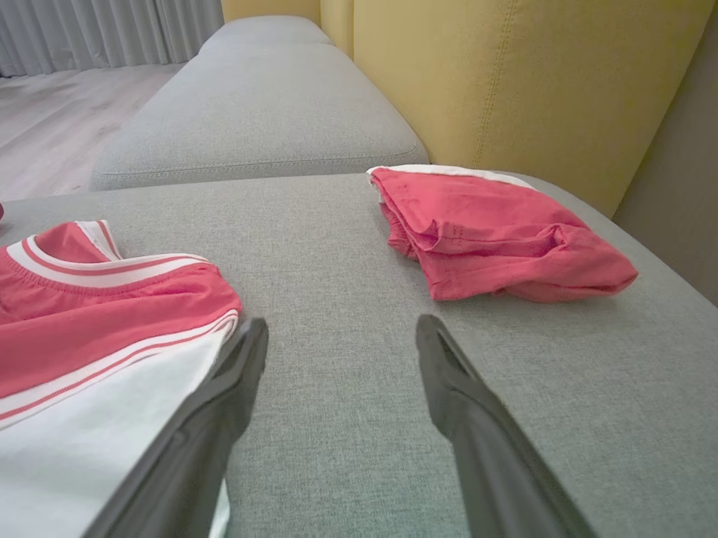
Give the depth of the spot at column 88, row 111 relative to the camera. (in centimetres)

Maybe 198.5 cm.

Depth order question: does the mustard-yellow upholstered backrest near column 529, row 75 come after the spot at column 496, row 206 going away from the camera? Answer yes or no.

yes

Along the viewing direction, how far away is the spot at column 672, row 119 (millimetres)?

About 556 mm.

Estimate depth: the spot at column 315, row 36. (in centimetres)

The camera is 155.8 cm from the spot at column 315, row 36.

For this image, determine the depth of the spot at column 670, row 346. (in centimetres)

Roughly 23.6 cm from the viewpoint.

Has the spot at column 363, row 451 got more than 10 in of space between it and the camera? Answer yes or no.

no

